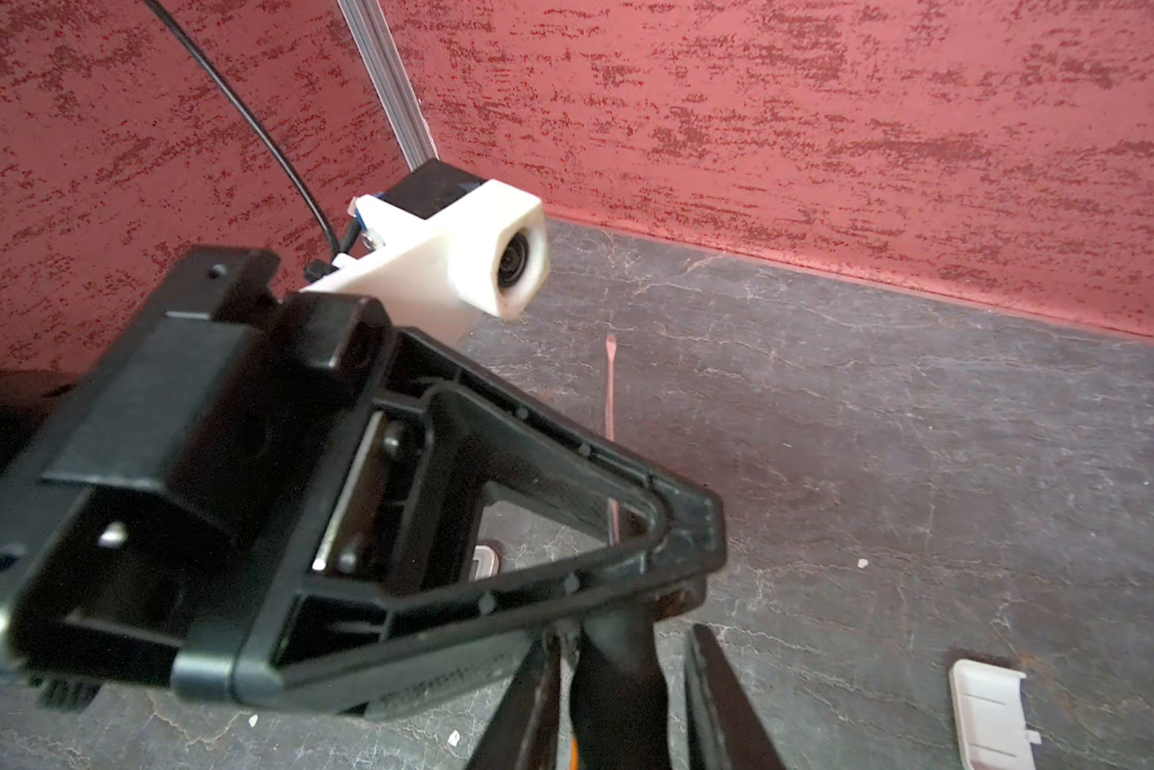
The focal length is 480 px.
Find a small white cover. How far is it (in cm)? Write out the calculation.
Position in the image: (996, 739)
Opposite edges: (959, 741), (1026, 726)
Size in pixels = √((1026 − 959)² + (741 − 726)²) = 69 px
Physical size ≈ 3.9 cm
Depth = focal length × physical size ÷ size in pixels = 480 × 3.9 ÷ 69 = 27.1 cm
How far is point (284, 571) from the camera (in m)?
0.074
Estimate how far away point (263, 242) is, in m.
0.604
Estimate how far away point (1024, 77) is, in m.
0.359
